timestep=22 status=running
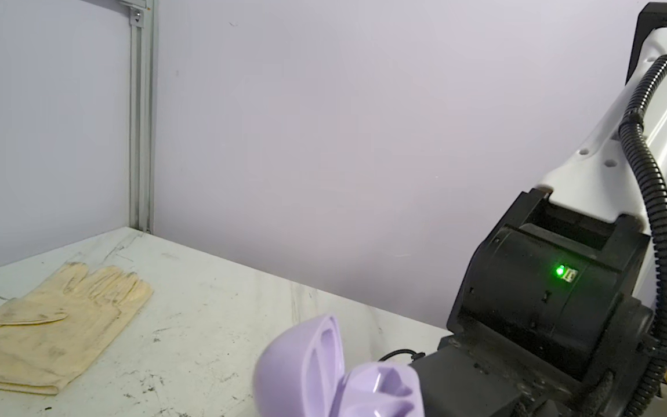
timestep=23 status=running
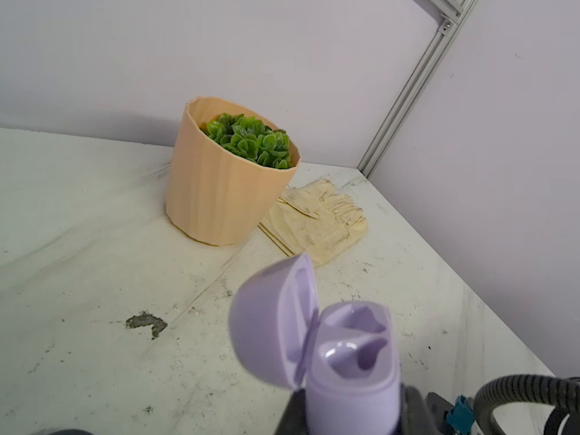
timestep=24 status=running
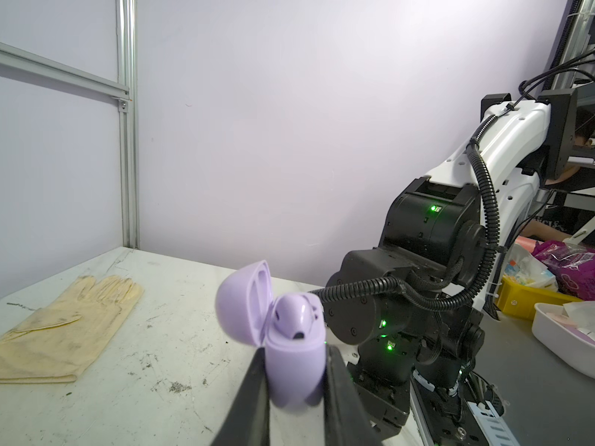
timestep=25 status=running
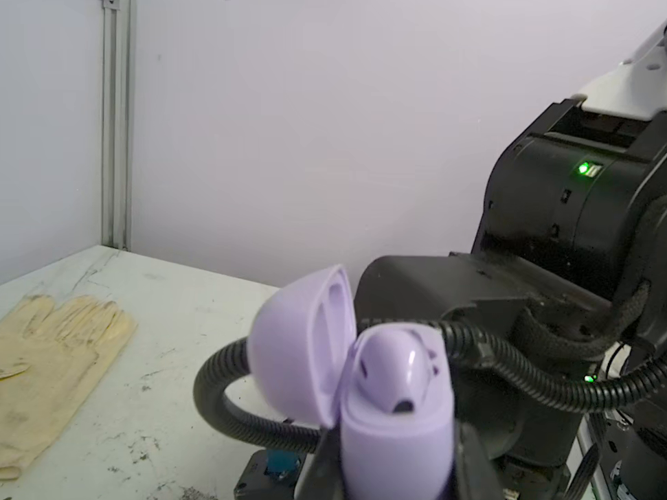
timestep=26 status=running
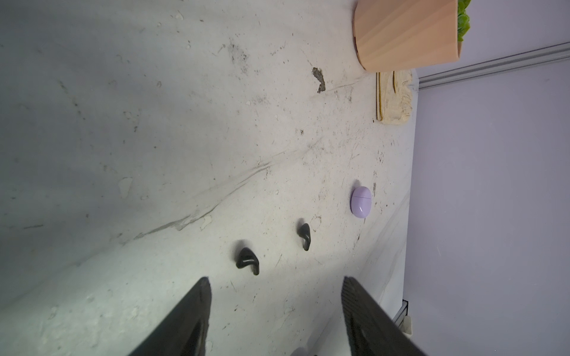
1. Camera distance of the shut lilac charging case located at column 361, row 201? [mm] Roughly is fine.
319
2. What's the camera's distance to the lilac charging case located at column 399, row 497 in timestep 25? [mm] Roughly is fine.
81
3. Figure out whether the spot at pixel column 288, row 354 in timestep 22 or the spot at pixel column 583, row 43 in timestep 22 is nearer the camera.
spot at pixel column 288, row 354 in timestep 22
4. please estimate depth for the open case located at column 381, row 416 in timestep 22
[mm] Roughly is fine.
78
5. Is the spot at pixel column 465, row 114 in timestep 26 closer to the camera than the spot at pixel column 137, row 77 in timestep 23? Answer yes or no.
no
